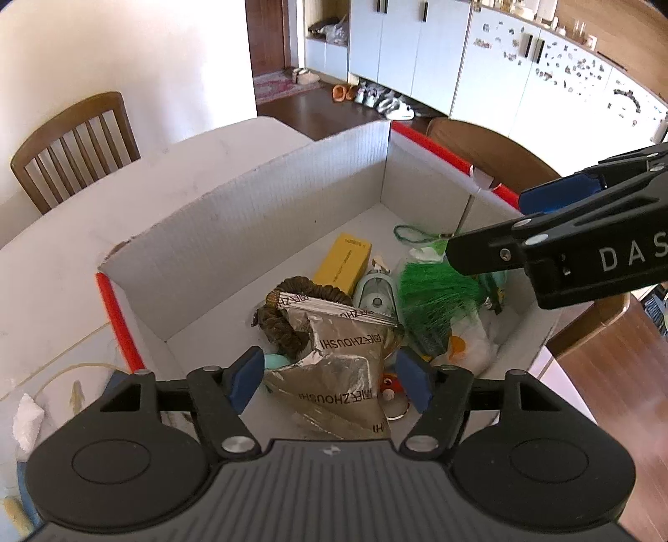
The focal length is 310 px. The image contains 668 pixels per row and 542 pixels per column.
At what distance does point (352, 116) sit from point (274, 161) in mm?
2120

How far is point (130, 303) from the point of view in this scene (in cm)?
19.3

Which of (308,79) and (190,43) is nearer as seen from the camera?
(190,43)

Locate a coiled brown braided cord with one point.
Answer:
(281, 331)

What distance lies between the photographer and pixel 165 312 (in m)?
0.225

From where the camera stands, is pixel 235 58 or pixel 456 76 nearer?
pixel 235 58

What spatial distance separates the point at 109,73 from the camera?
0.662 m

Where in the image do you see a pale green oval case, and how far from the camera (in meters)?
(378,294), 0.252 meters

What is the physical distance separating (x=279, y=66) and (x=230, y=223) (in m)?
3.062

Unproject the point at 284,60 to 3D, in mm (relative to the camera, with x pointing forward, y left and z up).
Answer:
(2475, 455, 2117)

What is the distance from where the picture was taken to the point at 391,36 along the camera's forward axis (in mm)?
1601

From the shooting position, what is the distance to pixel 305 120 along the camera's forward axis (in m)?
1.971

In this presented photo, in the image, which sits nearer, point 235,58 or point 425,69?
point 235,58

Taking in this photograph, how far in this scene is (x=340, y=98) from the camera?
2.163m

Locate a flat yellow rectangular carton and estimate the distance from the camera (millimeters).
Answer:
[348,262], 257 millimeters

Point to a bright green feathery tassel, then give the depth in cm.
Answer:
(434, 298), 21.3 cm

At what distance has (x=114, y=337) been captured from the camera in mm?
247

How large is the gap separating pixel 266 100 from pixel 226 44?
1.406 m

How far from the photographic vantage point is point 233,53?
2.996 feet

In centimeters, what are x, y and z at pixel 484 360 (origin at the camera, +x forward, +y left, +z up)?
(20.1, -11.1, -5.9)

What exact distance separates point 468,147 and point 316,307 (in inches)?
16.60
